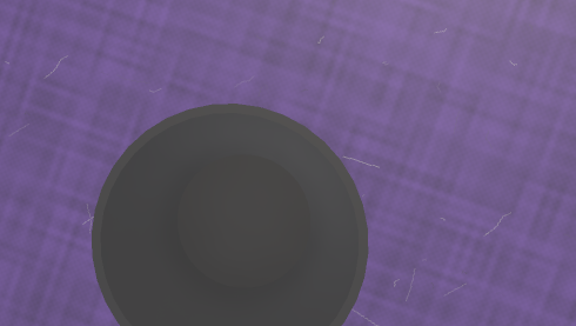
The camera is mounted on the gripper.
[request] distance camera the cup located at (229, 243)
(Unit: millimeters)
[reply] 320 mm
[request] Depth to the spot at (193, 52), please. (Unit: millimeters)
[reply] 323 mm
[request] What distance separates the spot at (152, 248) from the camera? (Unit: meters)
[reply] 0.287 m
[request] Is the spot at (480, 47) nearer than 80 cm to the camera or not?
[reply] Yes
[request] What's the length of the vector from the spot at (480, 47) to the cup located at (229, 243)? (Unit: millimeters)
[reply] 132 mm
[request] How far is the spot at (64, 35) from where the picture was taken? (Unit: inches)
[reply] 12.7 in
